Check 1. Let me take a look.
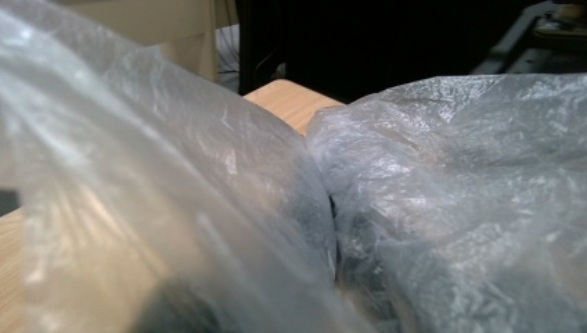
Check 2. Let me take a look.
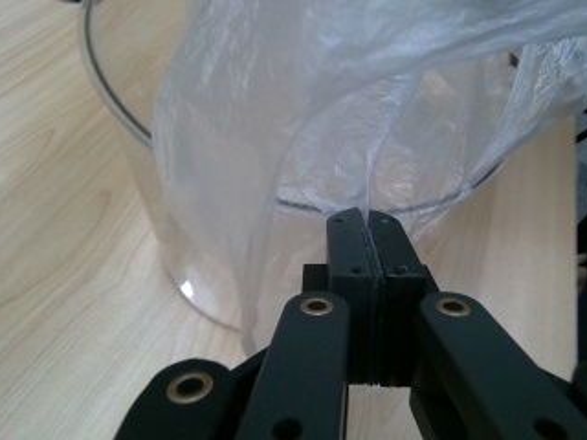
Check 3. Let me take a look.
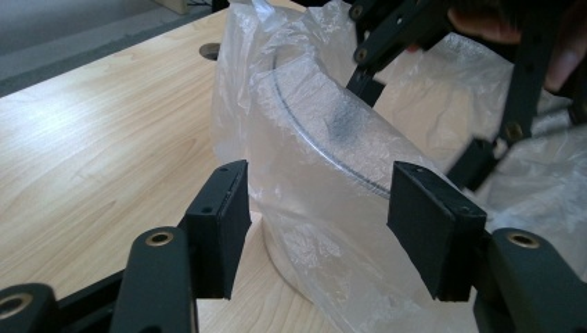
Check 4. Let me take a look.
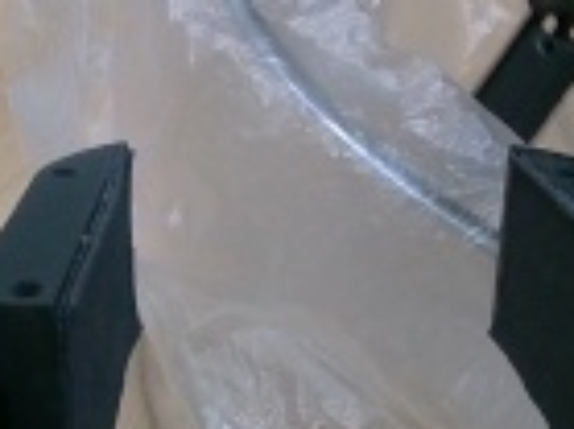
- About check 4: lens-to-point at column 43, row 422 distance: 0.07 m
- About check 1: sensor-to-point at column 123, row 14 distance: 1.48 m
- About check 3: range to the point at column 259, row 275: 0.24 m
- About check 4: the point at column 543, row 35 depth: 0.18 m
